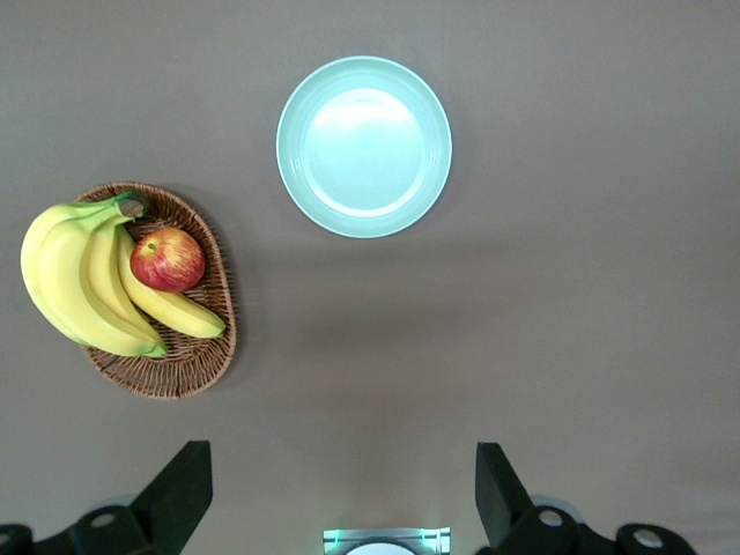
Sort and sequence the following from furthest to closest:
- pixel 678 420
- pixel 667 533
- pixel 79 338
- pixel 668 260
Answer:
pixel 678 420, pixel 668 260, pixel 79 338, pixel 667 533

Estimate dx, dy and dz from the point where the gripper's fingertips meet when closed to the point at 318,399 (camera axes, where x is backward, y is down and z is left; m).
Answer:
(-0.456, 0.100, 0.066)

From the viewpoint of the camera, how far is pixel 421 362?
0.602 m

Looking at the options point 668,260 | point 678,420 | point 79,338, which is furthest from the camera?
point 678,420

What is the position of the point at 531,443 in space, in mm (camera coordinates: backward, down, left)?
(-636, 230, -225)

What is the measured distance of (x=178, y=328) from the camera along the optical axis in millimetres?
542

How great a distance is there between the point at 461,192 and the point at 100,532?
49.9 centimetres

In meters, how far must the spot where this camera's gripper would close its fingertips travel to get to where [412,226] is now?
0.413

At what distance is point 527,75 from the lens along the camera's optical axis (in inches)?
19.82

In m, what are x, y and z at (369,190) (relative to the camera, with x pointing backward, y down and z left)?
(-0.536, -0.110, 0.005)

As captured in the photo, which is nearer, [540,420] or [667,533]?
[667,533]

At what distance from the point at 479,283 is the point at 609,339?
194 mm

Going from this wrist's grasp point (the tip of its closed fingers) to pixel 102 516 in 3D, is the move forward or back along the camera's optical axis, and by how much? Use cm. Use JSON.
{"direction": "back", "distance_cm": 6.1}

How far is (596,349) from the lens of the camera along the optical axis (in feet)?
1.952

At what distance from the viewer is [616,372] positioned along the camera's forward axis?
604mm

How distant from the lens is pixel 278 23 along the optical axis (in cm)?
49.2

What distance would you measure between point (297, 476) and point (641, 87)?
2.210ft

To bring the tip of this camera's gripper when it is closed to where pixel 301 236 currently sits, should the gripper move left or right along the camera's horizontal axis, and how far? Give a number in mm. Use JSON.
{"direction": "left", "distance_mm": 80}

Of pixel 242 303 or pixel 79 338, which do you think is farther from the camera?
pixel 242 303

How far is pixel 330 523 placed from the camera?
26.73 inches

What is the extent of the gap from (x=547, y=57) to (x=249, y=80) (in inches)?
13.28

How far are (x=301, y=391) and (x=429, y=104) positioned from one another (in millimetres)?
402

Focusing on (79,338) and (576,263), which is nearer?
(79,338)

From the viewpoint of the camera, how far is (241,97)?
513 mm

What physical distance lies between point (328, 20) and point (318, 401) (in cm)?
47.4

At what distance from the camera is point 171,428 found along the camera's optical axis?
636 millimetres

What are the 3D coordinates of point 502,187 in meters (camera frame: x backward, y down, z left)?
(-0.538, -0.114, -0.155)
